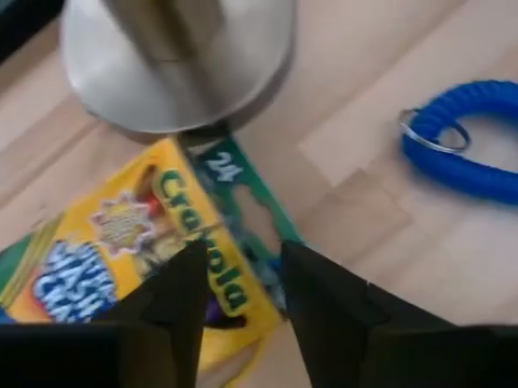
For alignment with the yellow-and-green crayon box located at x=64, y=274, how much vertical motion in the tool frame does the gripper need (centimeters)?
down: 1.1

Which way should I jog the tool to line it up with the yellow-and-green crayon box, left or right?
left

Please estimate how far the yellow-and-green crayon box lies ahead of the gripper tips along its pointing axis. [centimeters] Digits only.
0.8

